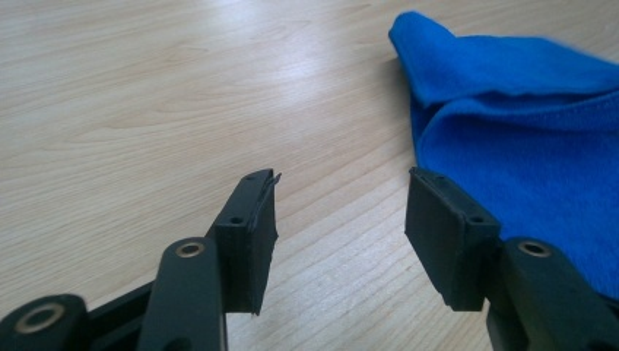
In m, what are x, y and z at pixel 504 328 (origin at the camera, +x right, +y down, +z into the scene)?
(0.040, 0.031, 0.064)

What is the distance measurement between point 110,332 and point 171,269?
1.6 centimetres

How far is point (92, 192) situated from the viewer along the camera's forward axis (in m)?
0.166

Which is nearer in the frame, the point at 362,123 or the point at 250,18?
the point at 362,123

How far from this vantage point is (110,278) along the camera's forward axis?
0.460ft

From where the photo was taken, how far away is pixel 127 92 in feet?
0.703

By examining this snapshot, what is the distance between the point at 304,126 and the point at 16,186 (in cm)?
16.0

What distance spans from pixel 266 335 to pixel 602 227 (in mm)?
180

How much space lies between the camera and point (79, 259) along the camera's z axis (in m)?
0.144

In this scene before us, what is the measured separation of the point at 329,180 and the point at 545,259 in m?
0.124

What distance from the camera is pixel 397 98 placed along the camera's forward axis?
0.228m

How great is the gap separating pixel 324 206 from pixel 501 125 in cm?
11.9

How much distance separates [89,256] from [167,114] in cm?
9.7

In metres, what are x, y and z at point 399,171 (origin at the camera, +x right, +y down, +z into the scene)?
(0.053, -0.002, 0.188)

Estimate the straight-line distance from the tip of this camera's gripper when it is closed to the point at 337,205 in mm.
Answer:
58

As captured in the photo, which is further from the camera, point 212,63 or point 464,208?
point 212,63

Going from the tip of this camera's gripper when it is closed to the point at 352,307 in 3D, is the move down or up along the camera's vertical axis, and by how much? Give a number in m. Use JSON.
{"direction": "down", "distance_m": 0.051}

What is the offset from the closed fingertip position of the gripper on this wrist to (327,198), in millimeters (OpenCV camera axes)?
(0, 5, 60)

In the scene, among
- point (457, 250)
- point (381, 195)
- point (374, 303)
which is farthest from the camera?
point (381, 195)

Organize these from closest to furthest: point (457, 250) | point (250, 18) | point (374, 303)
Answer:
point (457, 250), point (374, 303), point (250, 18)

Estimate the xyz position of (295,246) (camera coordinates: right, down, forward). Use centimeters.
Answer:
(-0.7, 3.5, 15.5)

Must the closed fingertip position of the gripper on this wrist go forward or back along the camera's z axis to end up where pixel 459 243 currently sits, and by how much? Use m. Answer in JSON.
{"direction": "back", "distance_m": 0.042}

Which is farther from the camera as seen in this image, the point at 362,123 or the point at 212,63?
the point at 212,63

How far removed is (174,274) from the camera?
0.061 m

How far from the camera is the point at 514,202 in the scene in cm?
17.4

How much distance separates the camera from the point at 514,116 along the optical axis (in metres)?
0.181

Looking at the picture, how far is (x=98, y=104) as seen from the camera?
206 mm
